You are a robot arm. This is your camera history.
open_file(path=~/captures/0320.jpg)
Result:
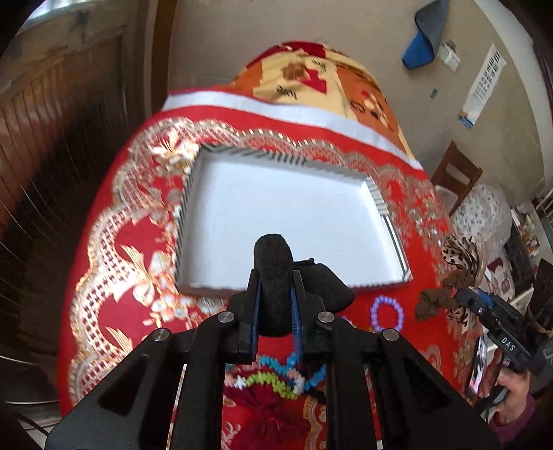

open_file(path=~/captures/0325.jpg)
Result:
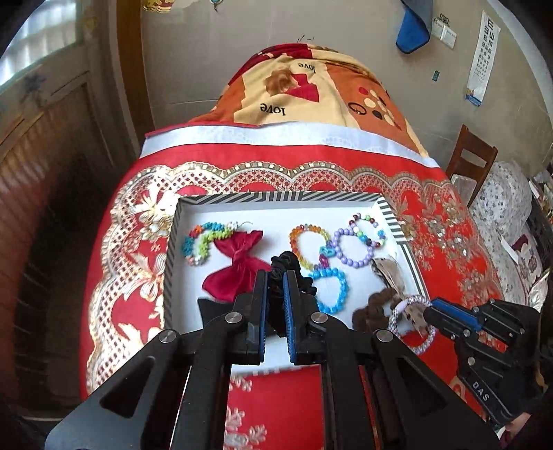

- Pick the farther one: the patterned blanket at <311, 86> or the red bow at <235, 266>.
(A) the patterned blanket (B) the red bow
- A
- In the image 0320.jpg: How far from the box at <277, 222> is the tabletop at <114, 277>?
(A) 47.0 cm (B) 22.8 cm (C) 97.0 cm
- B
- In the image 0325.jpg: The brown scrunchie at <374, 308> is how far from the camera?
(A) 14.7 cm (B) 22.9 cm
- B
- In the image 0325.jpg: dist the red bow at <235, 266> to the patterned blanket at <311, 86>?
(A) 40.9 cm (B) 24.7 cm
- A
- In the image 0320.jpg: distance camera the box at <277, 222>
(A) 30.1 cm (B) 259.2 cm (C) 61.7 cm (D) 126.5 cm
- A
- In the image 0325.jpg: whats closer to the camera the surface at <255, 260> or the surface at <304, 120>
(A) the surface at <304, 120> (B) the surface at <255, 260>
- B
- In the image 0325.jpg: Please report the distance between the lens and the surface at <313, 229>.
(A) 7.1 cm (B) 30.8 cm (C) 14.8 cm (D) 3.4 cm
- B
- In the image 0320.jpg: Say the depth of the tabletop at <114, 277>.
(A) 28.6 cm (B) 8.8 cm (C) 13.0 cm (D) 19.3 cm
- D
